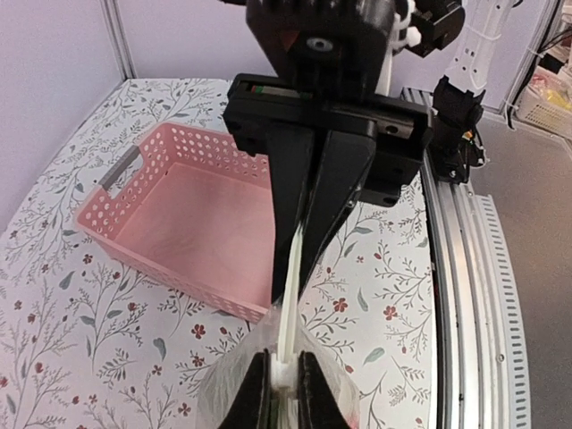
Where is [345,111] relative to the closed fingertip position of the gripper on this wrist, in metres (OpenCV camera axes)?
(0.027, -0.096, 0.035)

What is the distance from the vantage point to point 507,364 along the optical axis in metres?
0.28

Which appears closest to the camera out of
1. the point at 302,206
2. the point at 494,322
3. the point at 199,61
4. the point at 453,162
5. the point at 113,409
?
the point at 302,206

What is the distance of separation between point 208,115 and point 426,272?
0.48m

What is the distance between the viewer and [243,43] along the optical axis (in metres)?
0.64

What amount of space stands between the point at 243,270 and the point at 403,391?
24.0 centimetres

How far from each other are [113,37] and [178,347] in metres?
0.75

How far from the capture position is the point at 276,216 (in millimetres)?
128

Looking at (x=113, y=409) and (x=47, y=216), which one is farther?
(x=47, y=216)

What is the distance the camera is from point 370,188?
166mm

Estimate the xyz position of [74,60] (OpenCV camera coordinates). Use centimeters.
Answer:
(-47.0, -33.8, 51.8)

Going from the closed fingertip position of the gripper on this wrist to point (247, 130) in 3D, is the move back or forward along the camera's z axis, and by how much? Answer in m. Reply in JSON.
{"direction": "forward", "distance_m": 0.049}

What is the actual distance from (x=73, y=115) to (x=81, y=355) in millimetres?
529

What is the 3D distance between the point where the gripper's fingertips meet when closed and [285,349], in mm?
8

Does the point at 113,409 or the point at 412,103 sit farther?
the point at 113,409

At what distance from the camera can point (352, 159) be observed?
0.401ft

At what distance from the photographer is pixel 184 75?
732mm

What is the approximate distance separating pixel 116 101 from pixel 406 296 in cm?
71.6

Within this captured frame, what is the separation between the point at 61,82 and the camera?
0.50 metres

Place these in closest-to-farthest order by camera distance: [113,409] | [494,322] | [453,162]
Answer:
1. [113,409]
2. [494,322]
3. [453,162]

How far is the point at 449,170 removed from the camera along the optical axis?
0.48 m

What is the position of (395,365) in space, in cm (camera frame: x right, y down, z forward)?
(12.7, 17.7, 30.0)

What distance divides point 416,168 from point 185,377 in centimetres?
30.5

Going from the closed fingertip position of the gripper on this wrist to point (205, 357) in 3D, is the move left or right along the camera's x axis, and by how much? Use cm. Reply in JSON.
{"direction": "left", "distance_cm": 8.7}

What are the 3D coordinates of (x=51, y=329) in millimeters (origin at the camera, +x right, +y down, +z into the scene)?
(-308, 158, 303)

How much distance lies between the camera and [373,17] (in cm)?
5.5

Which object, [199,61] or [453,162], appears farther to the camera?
[199,61]
